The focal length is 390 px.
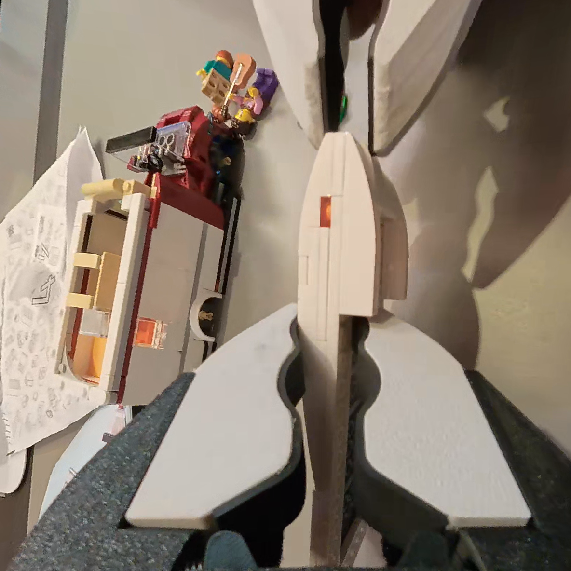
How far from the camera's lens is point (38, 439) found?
35.2 centimetres

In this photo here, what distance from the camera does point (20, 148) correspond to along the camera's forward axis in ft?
1.710

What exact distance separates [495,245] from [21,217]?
18.64 inches

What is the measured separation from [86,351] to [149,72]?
25.6 cm

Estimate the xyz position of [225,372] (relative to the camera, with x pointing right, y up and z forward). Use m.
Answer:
(-0.014, -0.022, 0.095)

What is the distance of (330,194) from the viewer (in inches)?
4.32

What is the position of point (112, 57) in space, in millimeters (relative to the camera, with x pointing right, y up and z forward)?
(-159, 212, 428)

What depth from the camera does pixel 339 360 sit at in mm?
110

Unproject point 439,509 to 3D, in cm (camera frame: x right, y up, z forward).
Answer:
(2.6, -3.7, 5.7)

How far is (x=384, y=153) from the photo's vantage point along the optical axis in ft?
0.370

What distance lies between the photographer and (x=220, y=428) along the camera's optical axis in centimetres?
7.8

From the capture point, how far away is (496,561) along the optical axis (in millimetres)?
49

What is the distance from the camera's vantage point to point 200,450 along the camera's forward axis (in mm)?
74

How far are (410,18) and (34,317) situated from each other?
0.402 meters

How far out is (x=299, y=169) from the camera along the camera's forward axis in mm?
252
